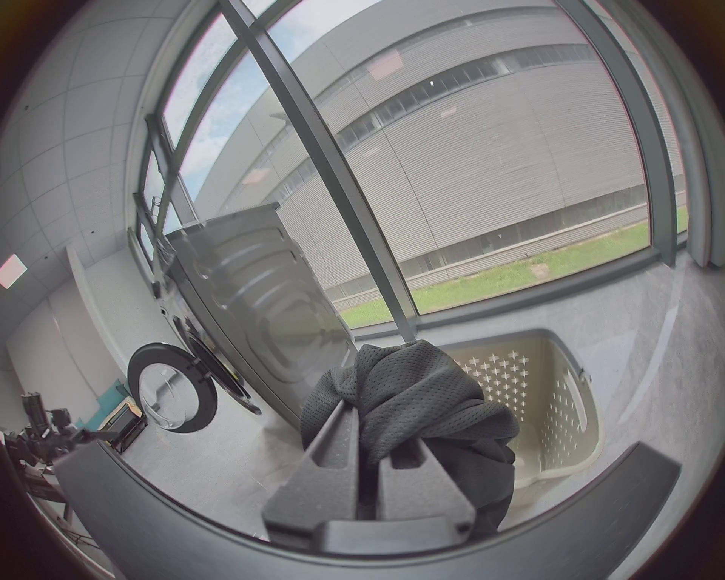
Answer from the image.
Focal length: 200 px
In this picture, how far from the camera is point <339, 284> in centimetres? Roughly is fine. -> About 116 centimeters
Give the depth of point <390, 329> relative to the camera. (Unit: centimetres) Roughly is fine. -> About 111 centimeters
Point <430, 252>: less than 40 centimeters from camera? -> No
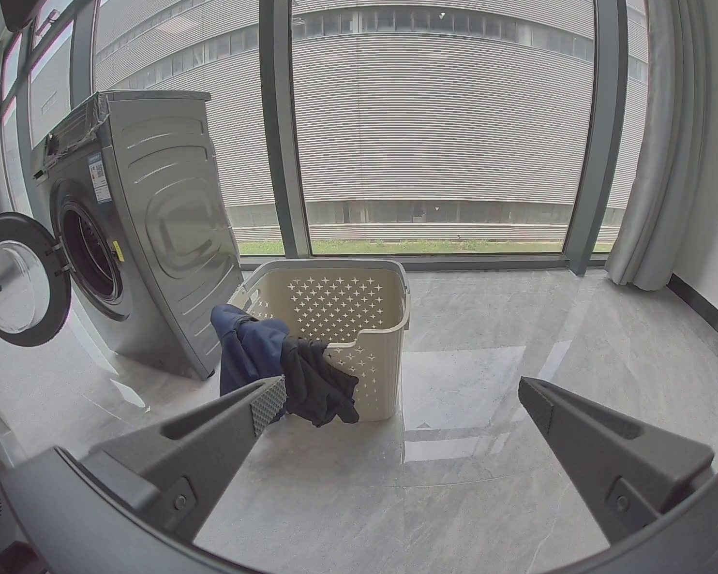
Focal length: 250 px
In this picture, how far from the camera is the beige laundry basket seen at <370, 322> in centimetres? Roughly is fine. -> About 73 centimeters
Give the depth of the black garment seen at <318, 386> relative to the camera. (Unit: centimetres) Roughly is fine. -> About 45 centimeters
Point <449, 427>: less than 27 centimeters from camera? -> No
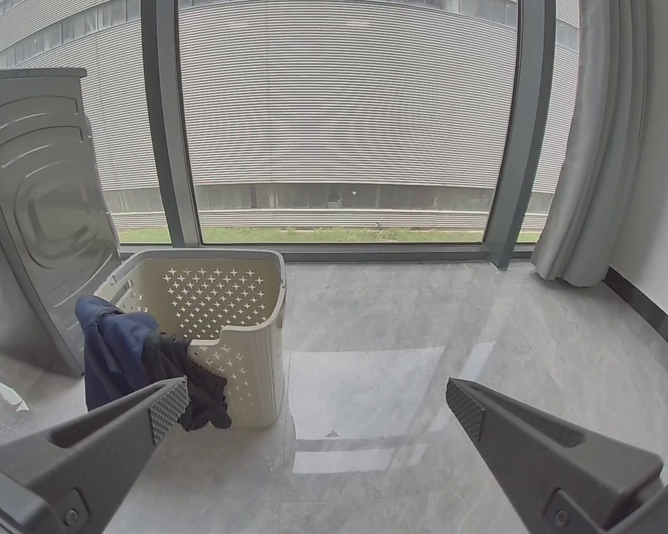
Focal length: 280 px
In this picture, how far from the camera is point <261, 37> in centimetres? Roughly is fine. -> About 81 centimeters
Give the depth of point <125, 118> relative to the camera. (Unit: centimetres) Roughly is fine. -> About 88 centimeters
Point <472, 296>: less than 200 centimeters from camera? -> Yes
